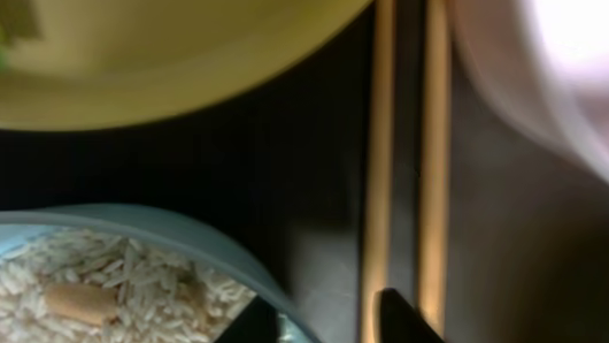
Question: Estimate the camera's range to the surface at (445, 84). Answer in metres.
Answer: 0.109 m

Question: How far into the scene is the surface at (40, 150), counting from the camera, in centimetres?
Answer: 10.0 cm

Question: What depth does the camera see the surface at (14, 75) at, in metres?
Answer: 0.084 m

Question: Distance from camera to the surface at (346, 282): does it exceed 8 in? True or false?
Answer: false

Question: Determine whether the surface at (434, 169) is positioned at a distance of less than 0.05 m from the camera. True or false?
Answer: false

